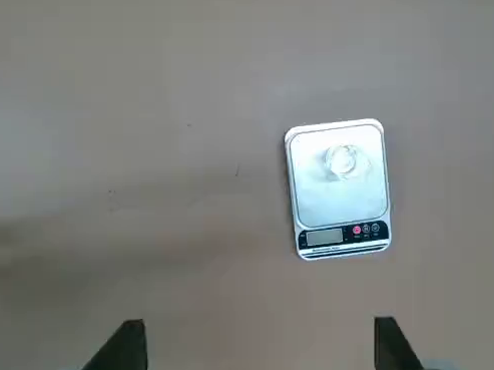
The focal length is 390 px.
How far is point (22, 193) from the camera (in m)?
0.57
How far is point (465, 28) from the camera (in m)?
0.58
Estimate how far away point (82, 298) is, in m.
0.60
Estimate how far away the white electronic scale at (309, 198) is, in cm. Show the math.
True size ≈ 20.6 cm
Edge pixels: (332, 122), (347, 256)
Apparent size = sqrt((347 - 332)^2 + (256 - 122)^2) = 135 px
Distance from the camera = focal length * true size / apparent size = 390 * 20.6 / 135 = 59.5 cm
